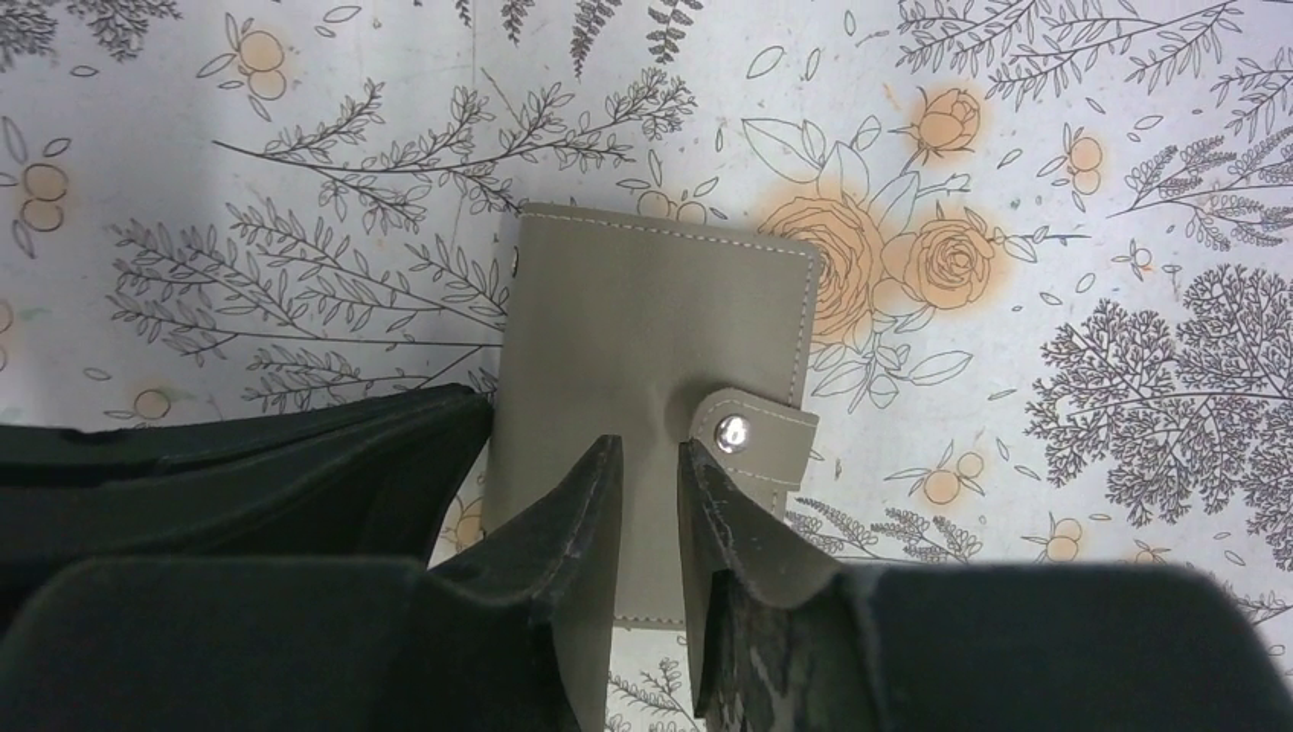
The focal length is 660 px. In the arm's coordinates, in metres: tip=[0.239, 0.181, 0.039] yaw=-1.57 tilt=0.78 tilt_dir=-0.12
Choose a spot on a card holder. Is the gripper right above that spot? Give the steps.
Card holder: pixel (657, 336)
Where the gripper would land: (641, 438)
Gap right in the image ≈ 0.004 m
Gap up in the image ≈ 0.026 m
Image right, in the arm's axes = (cos(yaw), sin(yaw)) = (cos(-1.57), sin(-1.57)) = (0.001, -1.000)
Image up, in the arm's axes = (-sin(yaw), cos(yaw)) = (1.000, 0.001)
Move = gap right × image right + gap up × image up = 0.004 × (0.001, -1.000) + 0.026 × (1.000, 0.001) = (0.026, -0.004) m
Target = tip + move = (0.239, 0.181) + (0.026, -0.004) = (0.265, 0.177) m
Distance to move = √(0.026² + (-0.004)²) = 0.026 m
Lined up (within 0.02 m)? 0.026 ≥ 0.02, so no
